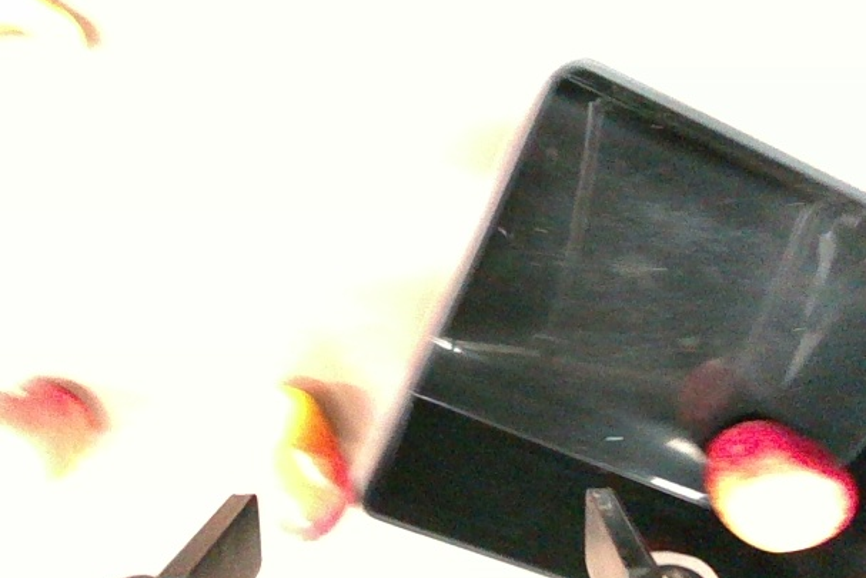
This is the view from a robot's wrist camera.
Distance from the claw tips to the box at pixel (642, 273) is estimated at 21.8 cm.
